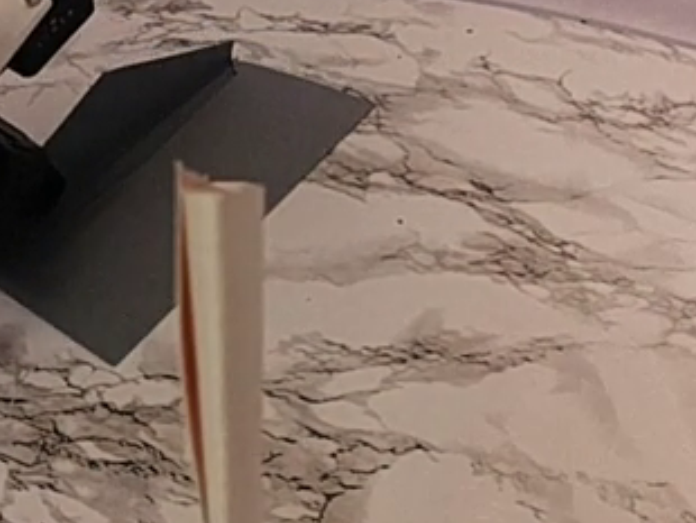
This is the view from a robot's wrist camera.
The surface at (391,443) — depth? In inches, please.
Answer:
11.6in.
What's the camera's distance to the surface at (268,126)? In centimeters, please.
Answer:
43.6cm.
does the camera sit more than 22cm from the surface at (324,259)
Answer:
Yes.
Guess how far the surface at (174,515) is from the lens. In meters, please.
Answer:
0.275m.
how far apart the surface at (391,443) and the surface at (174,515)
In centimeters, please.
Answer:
8.8cm.
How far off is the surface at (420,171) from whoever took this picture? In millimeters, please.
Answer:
404mm.
